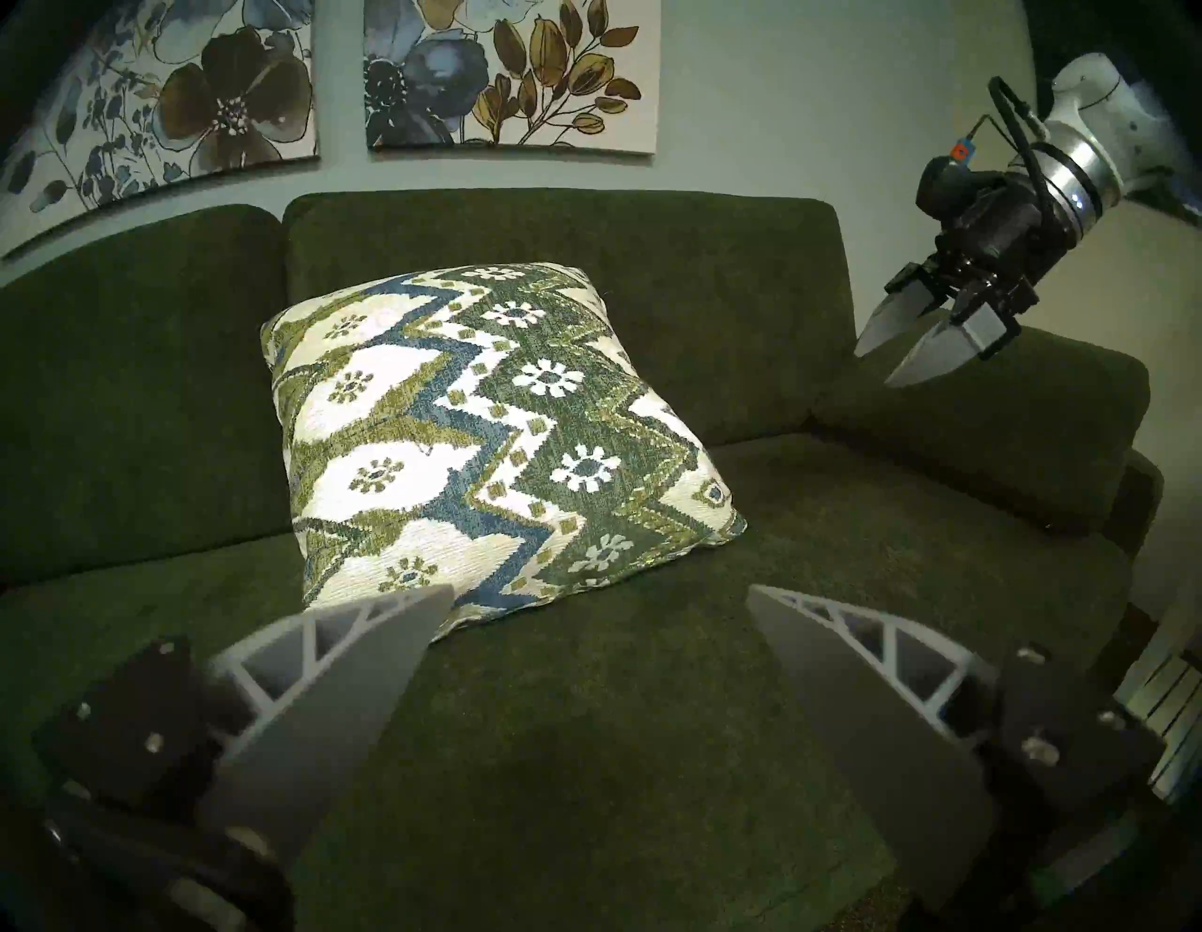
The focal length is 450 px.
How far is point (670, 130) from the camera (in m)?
0.973
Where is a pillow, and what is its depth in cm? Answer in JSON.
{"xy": [477, 441], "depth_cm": 35.3}
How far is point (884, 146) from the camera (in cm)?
118.7
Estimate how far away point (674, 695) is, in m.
0.340
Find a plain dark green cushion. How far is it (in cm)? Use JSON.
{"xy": [728, 292], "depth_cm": 74.3}
